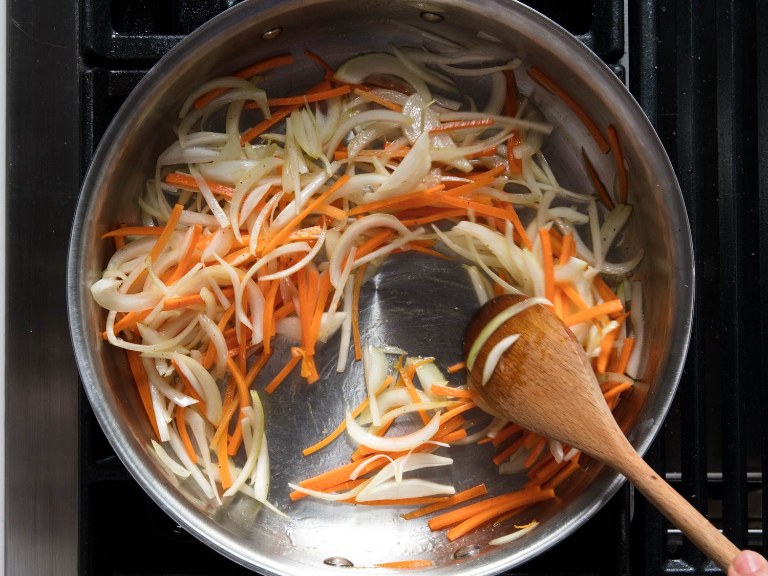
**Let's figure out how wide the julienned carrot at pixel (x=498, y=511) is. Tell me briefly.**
That'd be about 5mm.

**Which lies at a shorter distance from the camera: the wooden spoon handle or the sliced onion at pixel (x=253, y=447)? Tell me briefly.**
It's the wooden spoon handle.

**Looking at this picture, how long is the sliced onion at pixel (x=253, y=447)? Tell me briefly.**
Maybe 56mm.

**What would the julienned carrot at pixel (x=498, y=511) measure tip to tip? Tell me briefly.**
I'd guess 63mm.

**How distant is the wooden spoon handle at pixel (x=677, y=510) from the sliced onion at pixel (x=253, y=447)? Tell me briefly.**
Best guess: 219mm.

